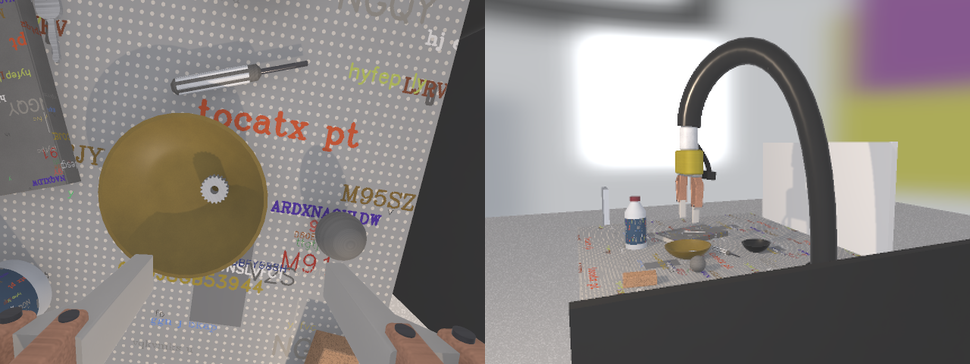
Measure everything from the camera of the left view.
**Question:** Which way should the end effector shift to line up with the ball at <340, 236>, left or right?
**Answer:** Going by the photo, right.

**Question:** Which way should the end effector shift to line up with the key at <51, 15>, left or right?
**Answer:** Going by the photo, left.

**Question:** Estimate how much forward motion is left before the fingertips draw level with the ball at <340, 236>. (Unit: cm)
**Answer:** Around 7.6 centimeters to go.

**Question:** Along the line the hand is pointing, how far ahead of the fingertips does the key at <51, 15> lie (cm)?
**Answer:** 10.2 centimeters from the fingertips.

